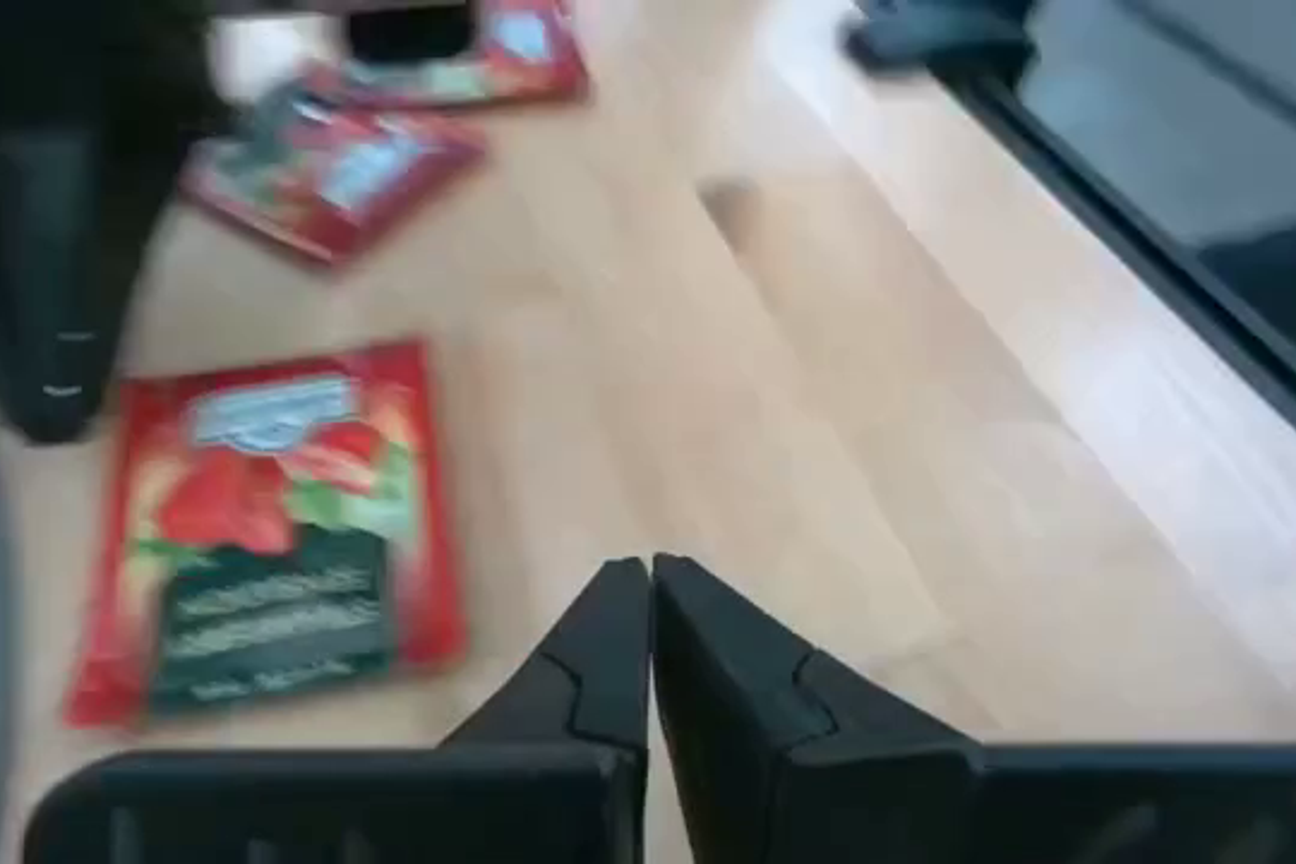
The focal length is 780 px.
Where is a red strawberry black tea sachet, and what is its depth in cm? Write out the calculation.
Position in the image: (277, 574)
Opposite edges: (103, 555), (441, 506)
Size in pixels = √((441 - 103)² + (555 - 506)²) = 342 px
Real size ≈ 6.3 cm
Distance = focal length × real size / size in pixels = 780 × 6.3 / 342 = 14.4 cm
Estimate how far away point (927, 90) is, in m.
0.232
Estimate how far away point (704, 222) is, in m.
0.198
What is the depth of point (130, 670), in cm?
13.1
